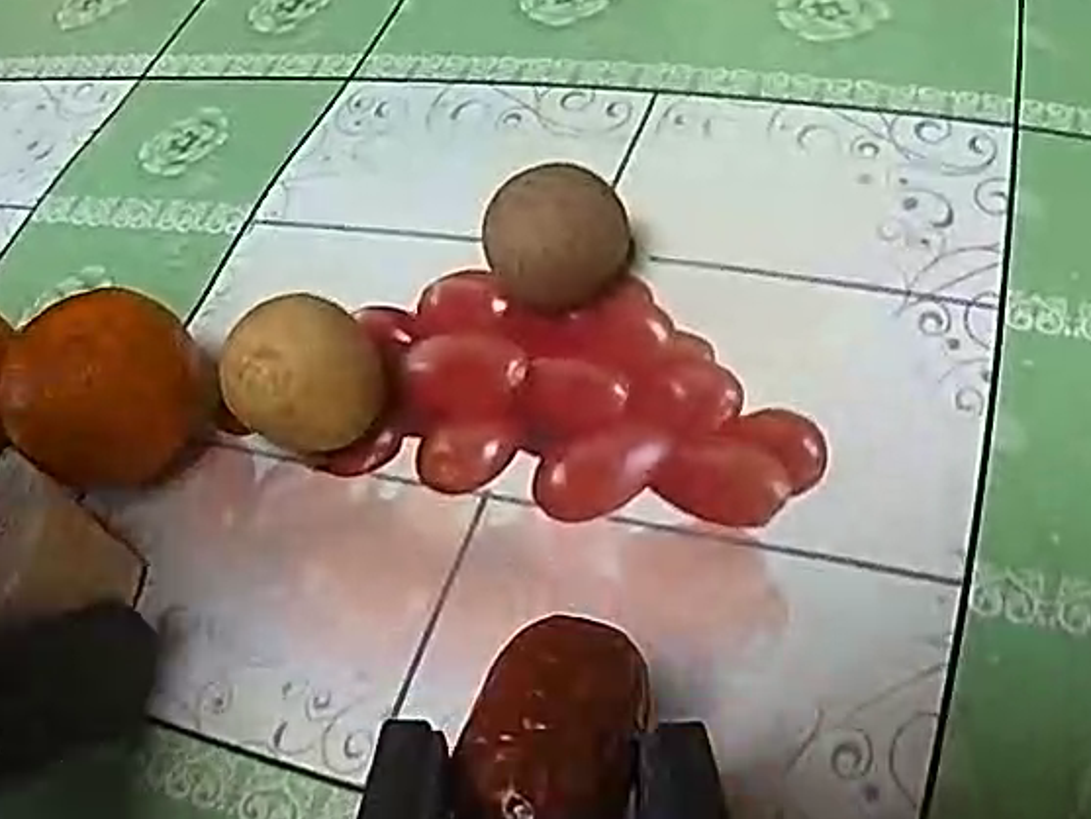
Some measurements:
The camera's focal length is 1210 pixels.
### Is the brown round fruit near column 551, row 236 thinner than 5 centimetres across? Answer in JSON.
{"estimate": true}

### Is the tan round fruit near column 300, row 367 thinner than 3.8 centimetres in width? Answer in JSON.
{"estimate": true}

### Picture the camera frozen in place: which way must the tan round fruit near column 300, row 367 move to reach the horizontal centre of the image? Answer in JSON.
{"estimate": "right"}

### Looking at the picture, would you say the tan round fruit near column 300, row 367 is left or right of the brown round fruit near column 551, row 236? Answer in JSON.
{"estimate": "left"}

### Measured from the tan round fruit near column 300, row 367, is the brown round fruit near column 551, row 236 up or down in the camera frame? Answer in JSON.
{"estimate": "up"}

